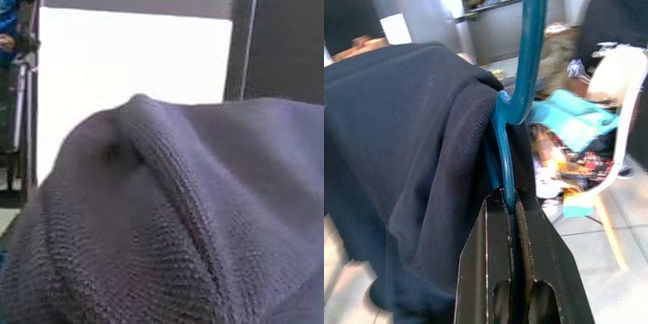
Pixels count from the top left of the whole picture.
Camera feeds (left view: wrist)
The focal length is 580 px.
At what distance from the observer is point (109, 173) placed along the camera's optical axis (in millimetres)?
100

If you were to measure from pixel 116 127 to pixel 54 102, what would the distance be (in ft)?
3.191

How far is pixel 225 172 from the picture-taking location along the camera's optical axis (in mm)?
112

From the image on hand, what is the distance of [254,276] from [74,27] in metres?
1.002

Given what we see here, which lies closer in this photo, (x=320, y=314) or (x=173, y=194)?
(x=173, y=194)

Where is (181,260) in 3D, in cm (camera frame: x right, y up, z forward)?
(0.3, -1.3, 7.7)

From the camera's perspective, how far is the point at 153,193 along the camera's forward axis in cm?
9.1

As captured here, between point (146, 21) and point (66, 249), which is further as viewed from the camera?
point (146, 21)

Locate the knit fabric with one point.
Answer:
(245,239)

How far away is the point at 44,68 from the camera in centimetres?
105.0

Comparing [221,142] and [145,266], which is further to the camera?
[221,142]

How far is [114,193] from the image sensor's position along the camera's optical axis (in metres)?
0.094

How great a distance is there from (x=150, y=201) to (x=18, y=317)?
0.028 metres

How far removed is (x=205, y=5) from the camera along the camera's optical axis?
1061mm

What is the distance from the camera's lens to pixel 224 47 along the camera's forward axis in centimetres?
107.2

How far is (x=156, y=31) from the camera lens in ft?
3.459

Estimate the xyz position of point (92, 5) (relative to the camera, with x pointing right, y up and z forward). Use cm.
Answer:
(-12.4, 27.6, 104.3)

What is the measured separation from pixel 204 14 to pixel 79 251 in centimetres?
102.2
